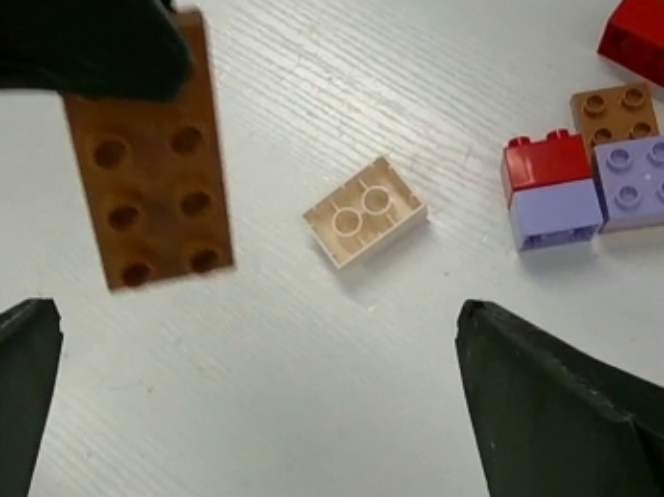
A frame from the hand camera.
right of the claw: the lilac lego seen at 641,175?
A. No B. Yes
B
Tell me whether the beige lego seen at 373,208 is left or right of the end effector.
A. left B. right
B
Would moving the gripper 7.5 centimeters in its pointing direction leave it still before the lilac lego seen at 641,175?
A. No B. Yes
B
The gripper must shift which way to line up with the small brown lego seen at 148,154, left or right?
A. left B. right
A
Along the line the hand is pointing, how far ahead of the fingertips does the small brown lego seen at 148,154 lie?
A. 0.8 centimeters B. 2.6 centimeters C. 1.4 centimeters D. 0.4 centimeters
B
